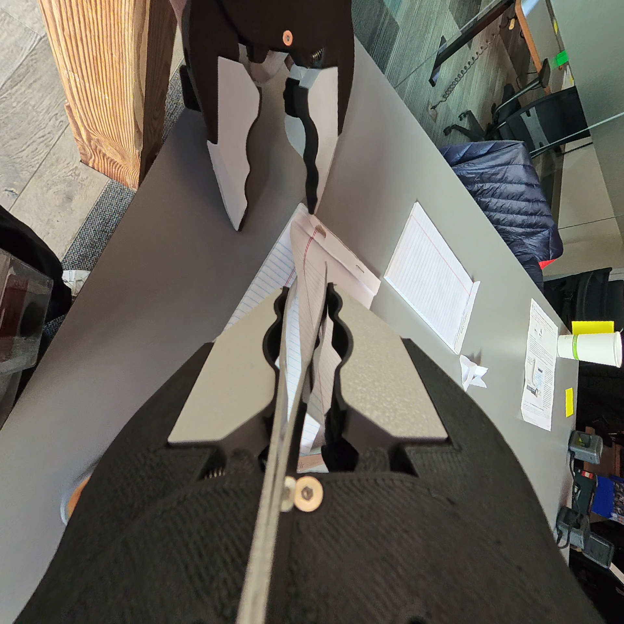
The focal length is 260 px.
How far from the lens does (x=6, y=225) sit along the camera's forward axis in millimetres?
251

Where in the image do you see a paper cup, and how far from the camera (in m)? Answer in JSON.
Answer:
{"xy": [591, 347], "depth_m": 0.674}

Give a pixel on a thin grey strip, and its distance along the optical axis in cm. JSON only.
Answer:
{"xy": [270, 473], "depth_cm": 5.8}

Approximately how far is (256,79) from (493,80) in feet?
14.324

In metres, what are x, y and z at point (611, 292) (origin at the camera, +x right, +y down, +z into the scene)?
(1.529, -0.097, 1.337)

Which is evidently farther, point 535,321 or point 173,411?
point 535,321

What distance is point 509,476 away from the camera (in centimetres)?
5.6

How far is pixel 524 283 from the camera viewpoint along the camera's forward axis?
1.948 ft

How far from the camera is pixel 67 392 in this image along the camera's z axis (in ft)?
0.505

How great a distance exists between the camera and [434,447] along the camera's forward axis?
6.2cm

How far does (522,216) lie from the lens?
81.5 cm

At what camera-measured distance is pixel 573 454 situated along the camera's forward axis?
754 millimetres

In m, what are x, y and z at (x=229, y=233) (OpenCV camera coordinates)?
(-0.067, -0.064, 0.212)

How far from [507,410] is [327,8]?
2.122 feet

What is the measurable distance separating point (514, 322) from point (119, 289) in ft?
2.212

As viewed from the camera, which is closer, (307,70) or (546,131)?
(307,70)

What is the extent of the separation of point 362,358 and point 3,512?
0.207 metres

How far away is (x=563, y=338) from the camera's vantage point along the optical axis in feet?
2.375

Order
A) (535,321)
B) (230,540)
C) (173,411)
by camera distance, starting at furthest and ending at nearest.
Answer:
(535,321)
(173,411)
(230,540)
